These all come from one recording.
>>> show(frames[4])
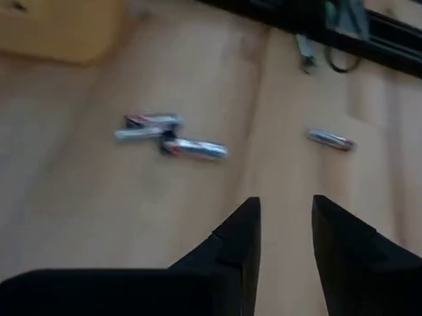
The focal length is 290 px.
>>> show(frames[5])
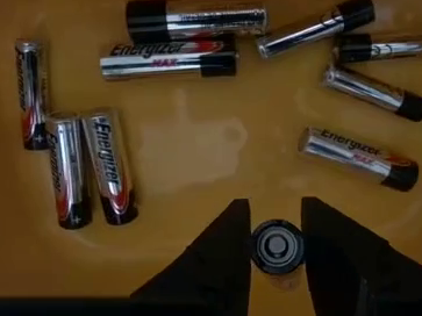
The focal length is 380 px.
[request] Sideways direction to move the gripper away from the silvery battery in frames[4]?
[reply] Left.
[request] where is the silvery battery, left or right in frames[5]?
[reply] Left.
